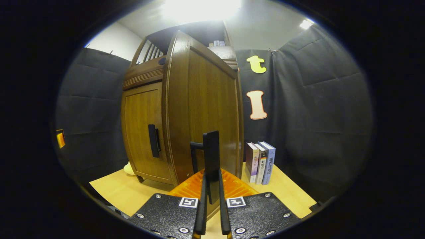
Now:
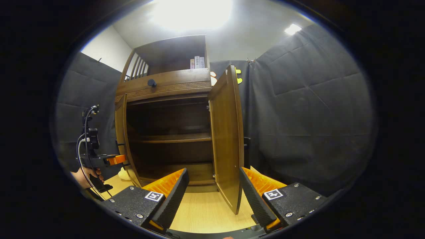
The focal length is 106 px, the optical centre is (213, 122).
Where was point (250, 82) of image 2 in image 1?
[274, 71]
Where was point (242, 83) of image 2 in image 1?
[266, 73]
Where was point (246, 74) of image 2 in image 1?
[269, 63]
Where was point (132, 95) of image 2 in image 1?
[142, 77]
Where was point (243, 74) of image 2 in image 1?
[266, 63]
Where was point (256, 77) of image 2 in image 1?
[281, 66]
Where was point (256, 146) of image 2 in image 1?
[281, 143]
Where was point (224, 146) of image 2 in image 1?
moved
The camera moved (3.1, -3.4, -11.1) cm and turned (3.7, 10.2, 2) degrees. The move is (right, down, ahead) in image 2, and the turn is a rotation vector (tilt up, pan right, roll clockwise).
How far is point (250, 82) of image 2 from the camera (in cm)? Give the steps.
Same point in image 1: (274, 71)
Lens distortion: too large to triangulate
Depth by eye ≈ 120.3 cm
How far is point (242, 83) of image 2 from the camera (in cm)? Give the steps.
Same point in image 1: (266, 73)
Lens distortion: too large to triangulate
Depth by eye ≈ 122.1 cm
